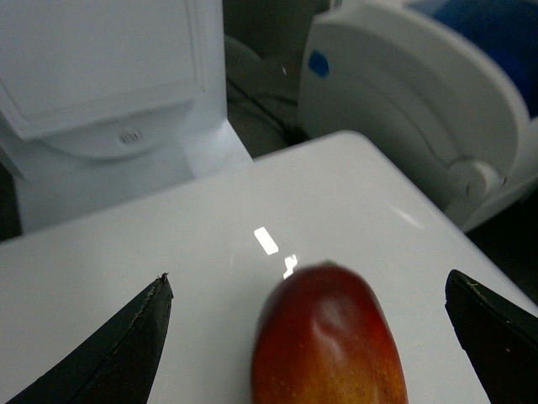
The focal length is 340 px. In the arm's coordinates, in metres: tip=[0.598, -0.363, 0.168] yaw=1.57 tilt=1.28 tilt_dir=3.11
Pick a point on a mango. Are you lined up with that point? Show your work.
Mango: pixel (329, 345)
Spot straight below the gripper: (292, 341)
Error right in the image ≈ 0.014 m
Error up in the image ≈ -0.002 m
Image right, in the arm's axes = (cos(yaw), sin(yaw)) = (cos(1.57), sin(1.57)) = (0.001, 1.000)
Image up, in the arm's axes = (-sin(yaw), cos(yaw)) = (-1.000, 0.001)
Move = error right · image right + error up · image up = 0.014 · (0.001, 1.000) + (-0.002) · (-1.000, 0.001) = (0.002, 0.014) m
New position = tip + move = (0.598, -0.363) + (0.002, 0.014) = (0.600, -0.349) m
Distance to move = √(0.002² + 0.014²) = 0.014 m
Lined up (within 0.02 m)? 0.014 < 0.02, so yes
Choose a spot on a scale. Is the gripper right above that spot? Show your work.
Scale: pixel (211, 236)
Spot straight below the gripper: (292, 341)
Error right in the image ≈ -0.046 m
Error up in the image ≈ 0.093 m
Image right, in the arm's axes = (cos(yaw), sin(yaw)) = (cos(1.57), sin(1.57)) = (0.001, 1.000)
Image up, in the arm's axes = (-sin(yaw), cos(yaw)) = (-1.000, 0.001)
Move = error right · image right + error up · image up = -0.046 · (0.001, 1.000) + 0.093 · (-1.000, 0.001) = (-0.093, -0.046) m
New position = tip + move = (0.598, -0.363) + (-0.093, -0.046) = (0.505, -0.409) m
Distance to move = √((-0.093)² + (-0.046)²) = 0.104 m
Lined up (within 0.02 m)? 0.104 ≥ 0.02, so no
